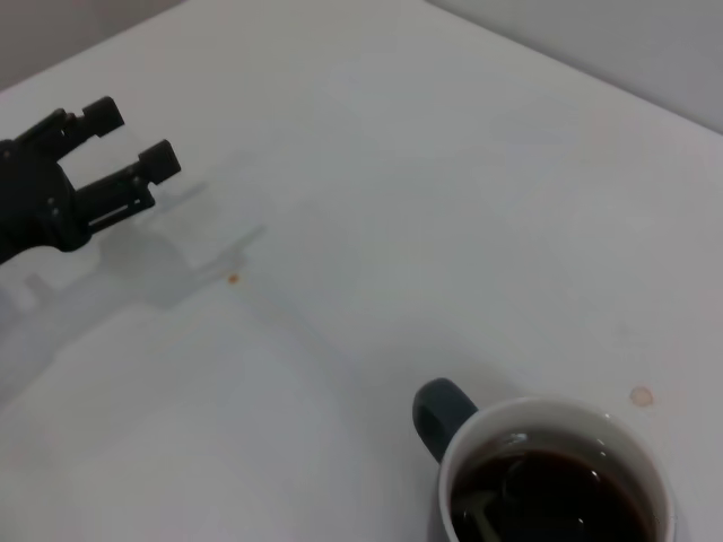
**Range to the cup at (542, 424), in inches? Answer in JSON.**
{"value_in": 10.8}

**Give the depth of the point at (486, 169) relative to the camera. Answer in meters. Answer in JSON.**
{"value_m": 0.469}

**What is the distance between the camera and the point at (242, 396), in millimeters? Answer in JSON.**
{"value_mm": 374}

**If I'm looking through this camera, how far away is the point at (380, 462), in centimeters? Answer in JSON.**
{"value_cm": 34.1}

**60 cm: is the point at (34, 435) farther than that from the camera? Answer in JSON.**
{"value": false}

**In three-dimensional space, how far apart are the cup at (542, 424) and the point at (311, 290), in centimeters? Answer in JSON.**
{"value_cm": 18.5}

